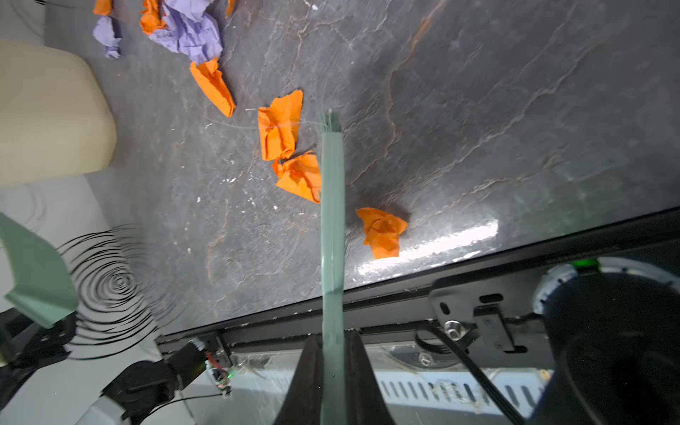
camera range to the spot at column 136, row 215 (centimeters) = 52.8
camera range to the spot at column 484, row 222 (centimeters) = 17.4
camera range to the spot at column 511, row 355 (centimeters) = 17.7
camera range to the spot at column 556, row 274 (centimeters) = 14.6
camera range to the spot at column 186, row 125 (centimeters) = 34.0
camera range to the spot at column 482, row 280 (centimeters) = 17.6
